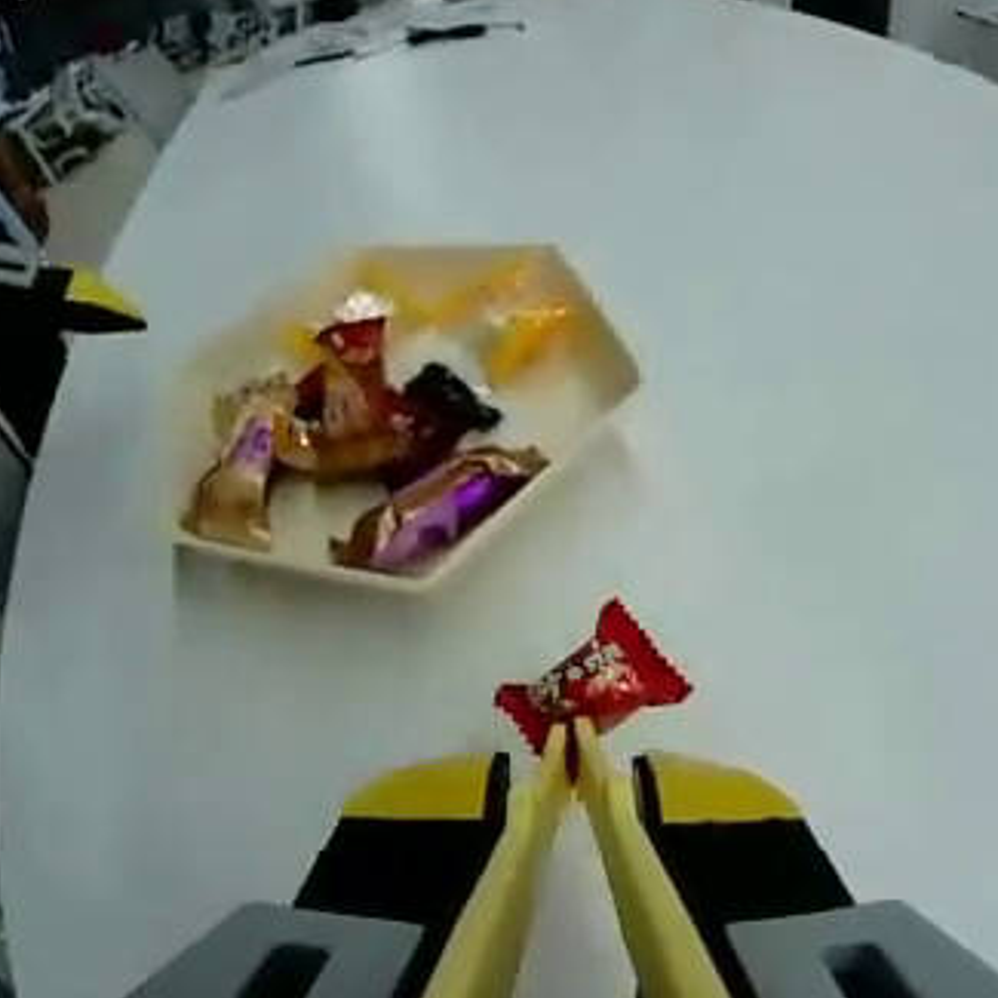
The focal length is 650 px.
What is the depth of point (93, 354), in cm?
36.4
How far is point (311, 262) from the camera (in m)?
0.400
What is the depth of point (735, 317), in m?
0.322
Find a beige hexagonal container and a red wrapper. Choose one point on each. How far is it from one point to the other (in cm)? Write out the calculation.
Beige hexagonal container: pixel (566, 397), depth: about 27.8 cm
Red wrapper: pixel (612, 674), depth: about 14.8 cm
Difference across the image: about 8.1 cm
Depth difference = 27.8 - 14.8 = 13.0 cm
Straight-line distance = sqrt(difference across the image^2 + depth difference^2) = sqrt(8.1^2 + 13.0^2) = 15.3 cm
